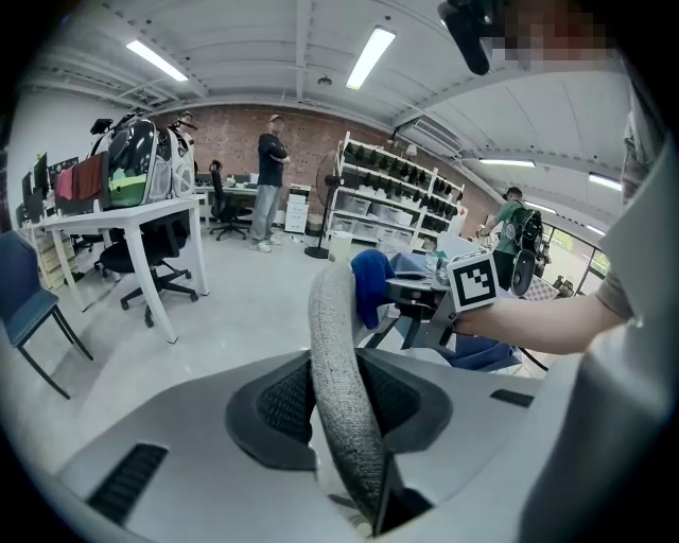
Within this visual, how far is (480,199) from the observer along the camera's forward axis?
13.058 feet

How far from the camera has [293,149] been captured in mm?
2721

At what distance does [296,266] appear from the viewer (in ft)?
6.257

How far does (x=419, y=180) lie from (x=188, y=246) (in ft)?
13.967

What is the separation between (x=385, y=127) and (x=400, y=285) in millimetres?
4064

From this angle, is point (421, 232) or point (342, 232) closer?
point (342, 232)

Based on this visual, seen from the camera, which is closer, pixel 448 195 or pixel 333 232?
pixel 333 232

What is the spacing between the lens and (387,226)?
3.347 m

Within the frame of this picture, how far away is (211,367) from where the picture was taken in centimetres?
65.9

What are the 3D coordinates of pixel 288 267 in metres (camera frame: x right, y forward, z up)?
(-0.562, 1.832, 0.052)

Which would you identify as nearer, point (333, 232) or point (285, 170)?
point (333, 232)

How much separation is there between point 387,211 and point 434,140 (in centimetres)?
196.5

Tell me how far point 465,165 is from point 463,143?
1230mm

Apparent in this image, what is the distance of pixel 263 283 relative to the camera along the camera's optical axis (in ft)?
4.787

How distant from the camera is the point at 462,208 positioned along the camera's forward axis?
3.373 metres

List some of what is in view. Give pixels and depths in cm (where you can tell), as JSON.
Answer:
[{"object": "white desk", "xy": [117, 217]}, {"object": "standing person", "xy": [272, 181], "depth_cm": 172.2}]

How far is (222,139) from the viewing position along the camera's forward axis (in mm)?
2275

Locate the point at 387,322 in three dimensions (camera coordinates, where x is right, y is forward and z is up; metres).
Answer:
(0.143, 0.423, -0.141)
